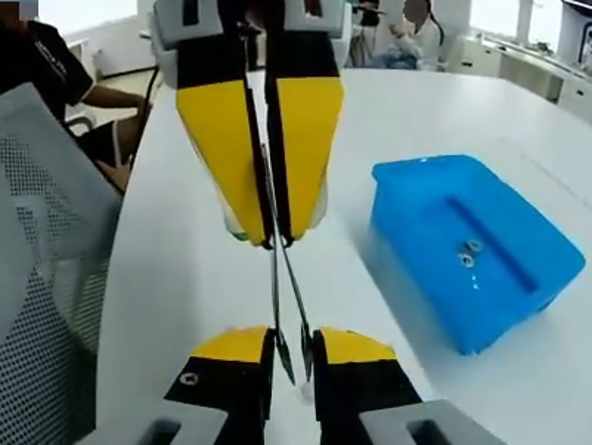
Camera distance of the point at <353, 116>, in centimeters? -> 47.9 cm
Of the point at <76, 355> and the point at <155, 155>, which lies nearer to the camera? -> the point at <76, 355>
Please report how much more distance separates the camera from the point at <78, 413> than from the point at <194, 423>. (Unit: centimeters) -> 9.2 cm
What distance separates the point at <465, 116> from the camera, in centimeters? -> 52.1 cm
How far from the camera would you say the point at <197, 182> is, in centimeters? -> 32.1 cm
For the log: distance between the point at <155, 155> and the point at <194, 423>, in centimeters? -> 37.2 cm
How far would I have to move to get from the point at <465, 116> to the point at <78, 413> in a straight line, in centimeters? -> 69.8 cm
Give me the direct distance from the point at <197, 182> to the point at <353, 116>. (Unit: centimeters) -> 28.7 cm
